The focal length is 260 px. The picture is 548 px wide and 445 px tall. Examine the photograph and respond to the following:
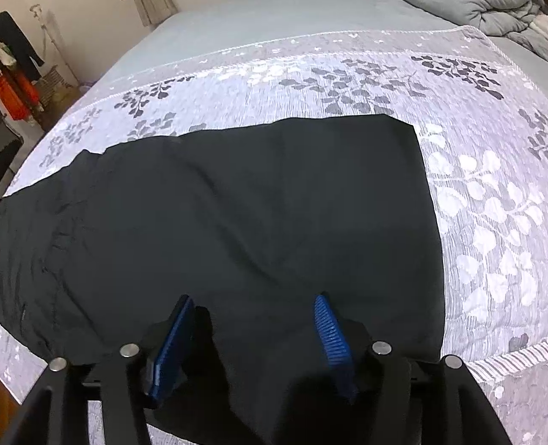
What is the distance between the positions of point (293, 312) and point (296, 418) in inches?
2.39

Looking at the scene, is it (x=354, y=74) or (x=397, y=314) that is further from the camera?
(x=354, y=74)

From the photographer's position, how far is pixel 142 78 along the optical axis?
1.709 ft

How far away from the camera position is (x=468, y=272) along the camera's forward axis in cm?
14.8

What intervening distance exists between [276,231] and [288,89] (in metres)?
0.247

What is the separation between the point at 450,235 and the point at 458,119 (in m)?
0.167

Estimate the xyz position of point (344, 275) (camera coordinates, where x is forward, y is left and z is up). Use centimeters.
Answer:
(14.3, -4.1, -3.0)

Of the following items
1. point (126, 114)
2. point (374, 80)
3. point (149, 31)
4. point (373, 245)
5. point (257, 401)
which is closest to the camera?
point (257, 401)

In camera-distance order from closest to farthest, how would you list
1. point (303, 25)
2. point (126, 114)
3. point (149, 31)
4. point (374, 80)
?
point (374, 80) < point (126, 114) < point (303, 25) < point (149, 31)

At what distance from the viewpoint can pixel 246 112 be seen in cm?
30.3

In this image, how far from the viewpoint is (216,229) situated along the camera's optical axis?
17.0cm

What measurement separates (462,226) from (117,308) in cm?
26.9

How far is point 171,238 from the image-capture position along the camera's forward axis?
174 millimetres

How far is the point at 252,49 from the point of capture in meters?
0.473

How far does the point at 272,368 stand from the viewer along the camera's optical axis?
0.408 feet

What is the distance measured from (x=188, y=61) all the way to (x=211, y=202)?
0.522m

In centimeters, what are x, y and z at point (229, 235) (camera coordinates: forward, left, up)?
(16.7, 2.9, -0.9)

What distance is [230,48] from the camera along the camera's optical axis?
1.665ft

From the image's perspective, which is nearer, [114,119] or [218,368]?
[218,368]

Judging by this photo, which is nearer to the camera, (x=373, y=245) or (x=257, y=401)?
(x=257, y=401)

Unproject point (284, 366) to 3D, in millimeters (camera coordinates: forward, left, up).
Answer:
(124, -7, -78)

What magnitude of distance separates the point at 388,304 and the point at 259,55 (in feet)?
1.628

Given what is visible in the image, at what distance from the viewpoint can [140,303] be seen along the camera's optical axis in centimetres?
15.3
